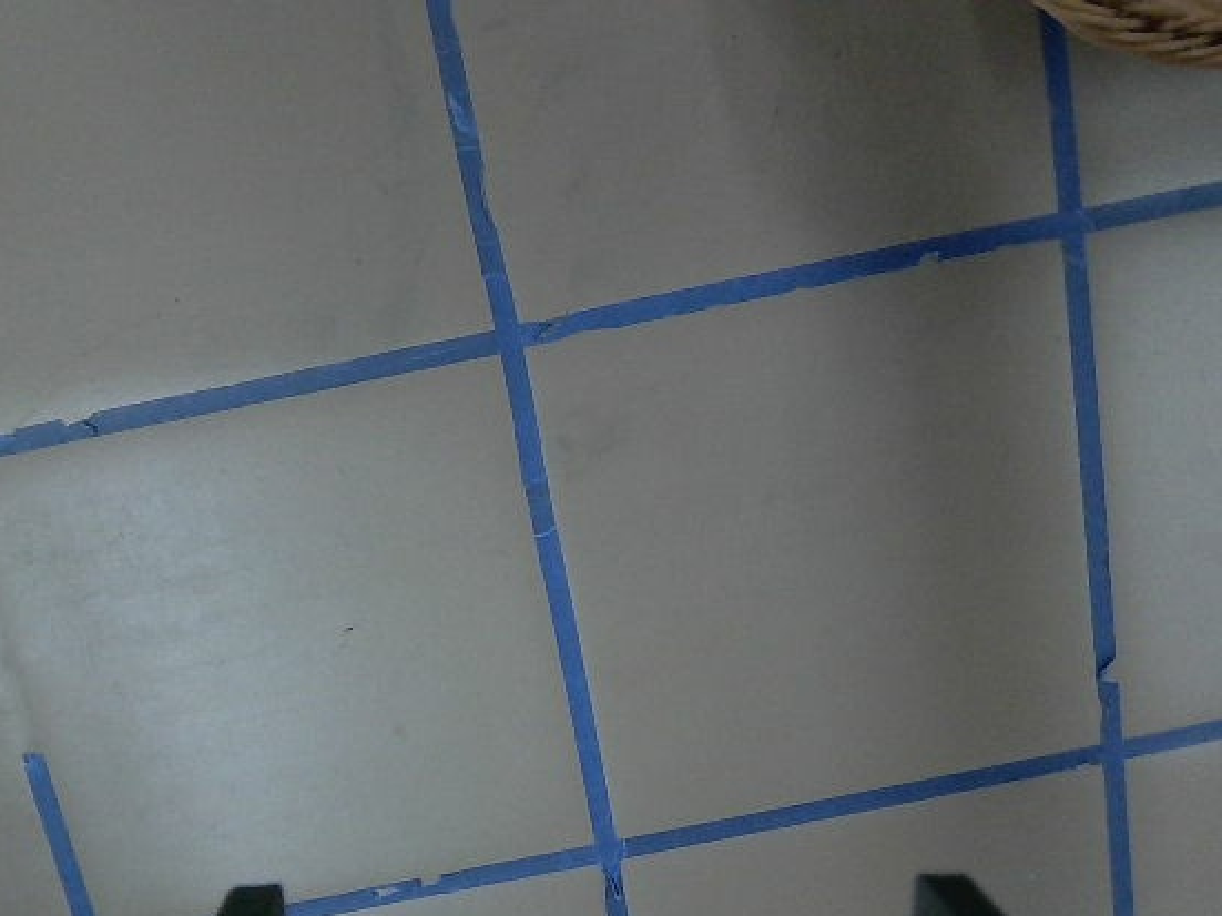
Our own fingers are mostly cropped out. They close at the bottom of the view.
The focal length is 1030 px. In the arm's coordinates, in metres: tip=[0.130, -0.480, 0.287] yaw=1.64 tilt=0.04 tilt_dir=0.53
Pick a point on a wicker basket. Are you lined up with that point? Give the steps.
Wicker basket: pixel (1185, 43)
Where the gripper would land: (534, 568)
Offset right in the image ≈ 0.215 m
Offset up in the image ≈ 0.186 m
Image right, in the arm's axes = (cos(yaw), sin(yaw)) = (cos(1.64), sin(1.64)) = (-0.069, 0.998)
Image up, in the arm's axes = (-sin(yaw), cos(yaw)) = (-0.998, -0.069)
Move = offset right × image right + offset up × image up = 0.215 × (-0.069, 0.998) + 0.186 × (-0.998, -0.069) = (-0.200, 0.202) m
Goal = tip + move = (0.130, -0.480) + (-0.200, 0.202) = (-0.070, -0.278) m
Length of the move = √((-0.200)² + 0.202²) = 0.284 m
Lined up (within 0.02 m)? 0.284 ≥ 0.02, so no
